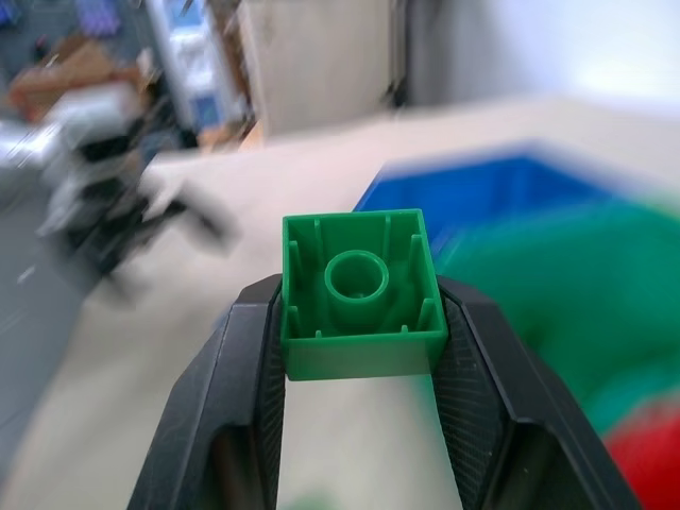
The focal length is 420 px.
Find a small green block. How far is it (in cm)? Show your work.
Position in the image: (359, 309)
Edges: (358, 213), (366, 377)
Apparent size = √((366 − 358)² + (377 − 213)²) = 164 px
Physical size ≈ 3.6 cm
Distance = focal length × physical size ÷ apparent size = 420 × 3.6 ÷ 164 = 9.2 cm
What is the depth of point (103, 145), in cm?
28.6
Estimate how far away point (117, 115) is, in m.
0.282
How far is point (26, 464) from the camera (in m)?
0.225
